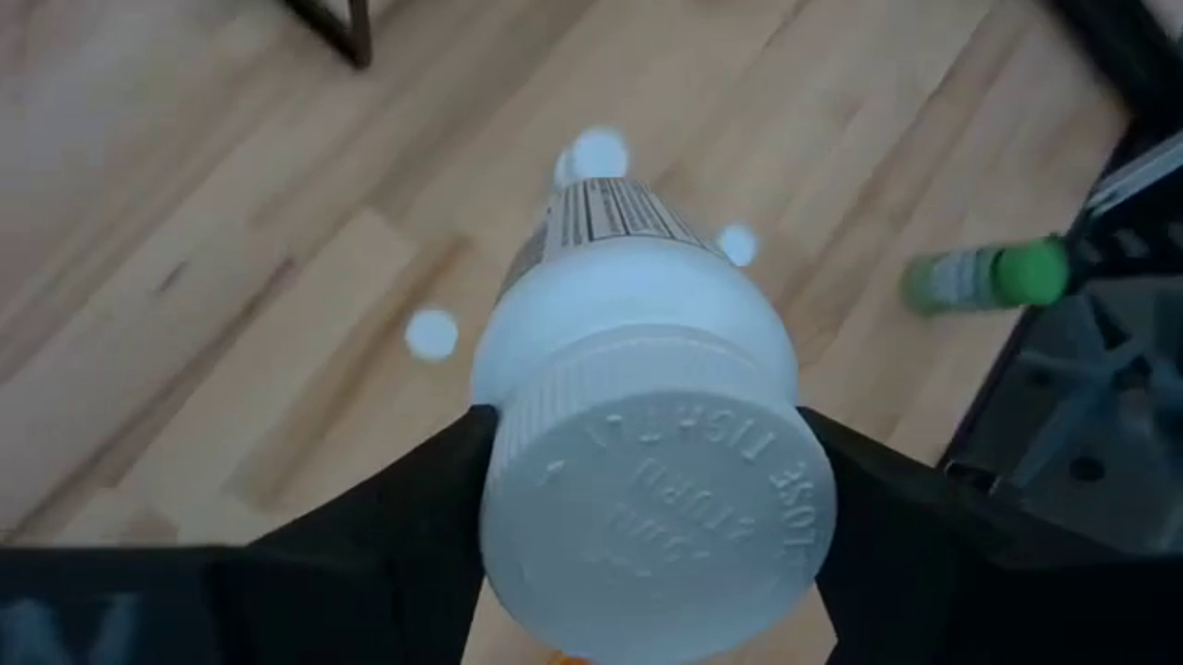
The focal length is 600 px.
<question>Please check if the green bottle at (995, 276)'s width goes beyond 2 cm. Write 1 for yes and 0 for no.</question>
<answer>1</answer>
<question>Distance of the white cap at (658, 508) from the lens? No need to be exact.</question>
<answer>About 8 cm from the camera.</answer>
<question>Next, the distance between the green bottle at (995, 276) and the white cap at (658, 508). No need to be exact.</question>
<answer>approx 44 cm</answer>
